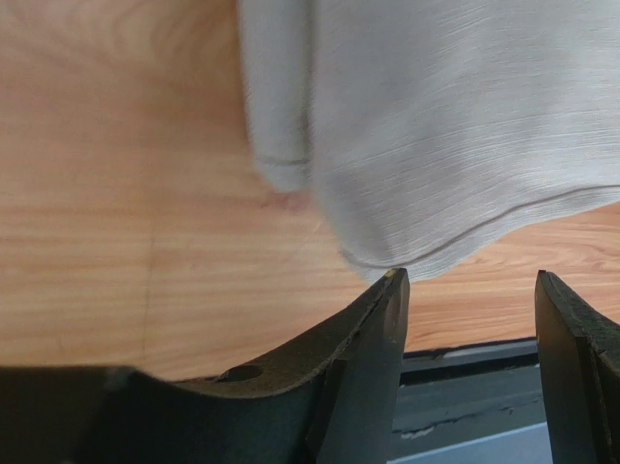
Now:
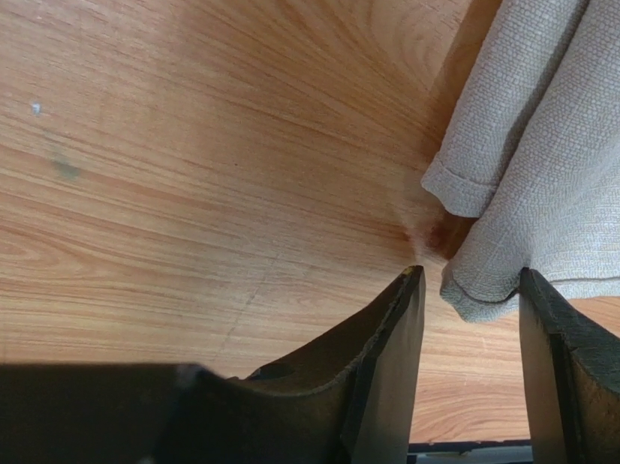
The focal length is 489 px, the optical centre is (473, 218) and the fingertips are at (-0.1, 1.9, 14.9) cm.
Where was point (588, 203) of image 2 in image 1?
[431, 156]
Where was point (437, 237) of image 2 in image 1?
[291, 200]
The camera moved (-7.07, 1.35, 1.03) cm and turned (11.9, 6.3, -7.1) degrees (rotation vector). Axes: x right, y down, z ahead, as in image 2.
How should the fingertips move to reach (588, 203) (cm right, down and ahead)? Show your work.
Same point in image 1: (431, 156)
Lens distortion: small
Without the rotation = (431, 156) rotated by (-11.9, -6.3, 7.1) degrees = (378, 250)
Shift in x = 378 − 588 = -210 px
Pixels from centre = 378 − 473 = -95 px
Depth = (focal length × move right − pixels from centre × move ahead) ÷ shift = (489 × (-7.07) − (-95) × 1.03) ÷ (-210) = (-3457.23 − (-97.85)) ÷ (-210) = -3359.38 ÷ (-210) = 16.0 cm
Right of the camera = (x − centre x) × depth ÷ focal length = (588 − 473) × 16.0 ÷ 489 = 3.8 cm
Down from the camera = (y − centre y) × depth ÷ focal length = (203 − 218) × 16.0 ÷ 489 = -0.5 cm
From the fingertips = (right, down, depth) − fingertips = (3.8, -0.5, 16.0) − (-0.1, 1.9, 14.9) = (3.9, -2.4, 1.1) cm
Is that point where the fingertips would close? no
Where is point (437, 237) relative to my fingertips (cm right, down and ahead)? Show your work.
Same point in image 1: (291, 200)
Lens distortion: small
Without the rotation = (291, 200) rotated by (-11.9, -6.3, 7.1) degrees = (222, 276)
Shift in x = 222 − 437 = -215 px
Pixels from centre = 222 − 473 = -251 px
Depth = (focal length × move right − pixels from centre × move ahead) ÷ shift = (489 × (-7.07) − (-251) × 1.03) ÷ (-215) = (-3457.23 − (-258.53)) ÷ (-215) = -3198.7 ÷ (-215) = 14.9 cm
Right of the camera = (x − centre x) × depth ÷ focal length = (437 − 473) × 14.9 ÷ 489 = -1.1 cm
Down from the camera = (y − centre y) × depth ÷ focal length = (237 − 218) × 14.9 ÷ 489 = 0.6 cm
From the fingertips = (right, down, depth) − fingertips = (-1.1, 0.6, 14.9) − (-0.1, 1.9, 14.9) = (-1.0, -1.3, 0.0) cm
Is that point where the fingertips would close? maybe
